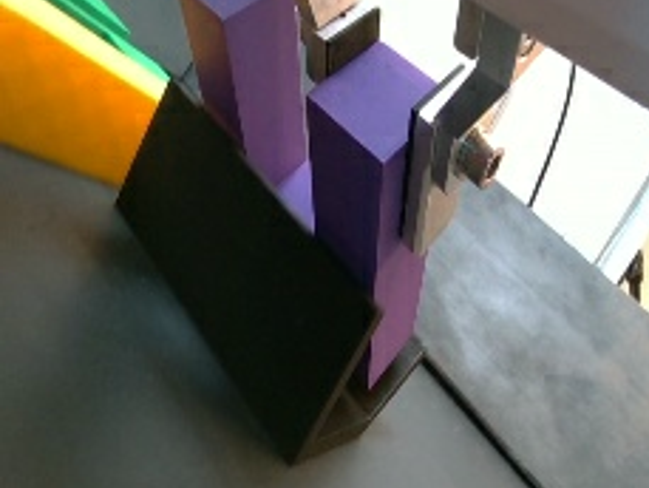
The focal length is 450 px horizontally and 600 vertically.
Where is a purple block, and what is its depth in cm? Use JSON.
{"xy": [239, 9], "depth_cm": 14.2}
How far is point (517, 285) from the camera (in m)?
0.412
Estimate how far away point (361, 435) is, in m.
0.198
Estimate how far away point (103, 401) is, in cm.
11.0
